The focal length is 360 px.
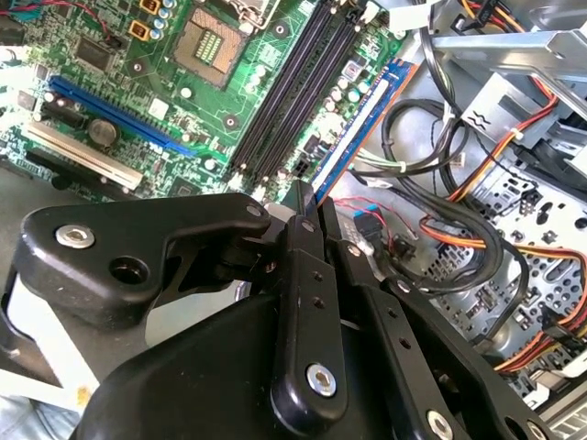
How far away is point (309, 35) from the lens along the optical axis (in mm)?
254

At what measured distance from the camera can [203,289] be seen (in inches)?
4.08

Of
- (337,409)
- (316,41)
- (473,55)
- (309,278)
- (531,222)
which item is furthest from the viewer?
(531,222)

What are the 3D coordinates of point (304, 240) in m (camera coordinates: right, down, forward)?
(0.004, 0.007, 0.111)

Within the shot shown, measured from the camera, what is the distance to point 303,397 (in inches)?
2.31

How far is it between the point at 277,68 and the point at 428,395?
247 millimetres

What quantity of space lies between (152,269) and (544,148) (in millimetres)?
293

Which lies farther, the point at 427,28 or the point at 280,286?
the point at 427,28

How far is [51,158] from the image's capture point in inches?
11.20

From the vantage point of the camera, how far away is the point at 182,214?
92 mm

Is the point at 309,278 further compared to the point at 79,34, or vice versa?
the point at 79,34

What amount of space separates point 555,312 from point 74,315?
248mm

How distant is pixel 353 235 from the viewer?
0.953 feet

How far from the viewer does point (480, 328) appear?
27.5 centimetres

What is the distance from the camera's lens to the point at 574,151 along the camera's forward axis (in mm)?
246

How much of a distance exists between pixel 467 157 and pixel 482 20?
4.15 inches

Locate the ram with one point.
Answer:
(358, 124)

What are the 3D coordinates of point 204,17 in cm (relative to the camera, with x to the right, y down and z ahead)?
(-6.0, -13.9, 24.9)
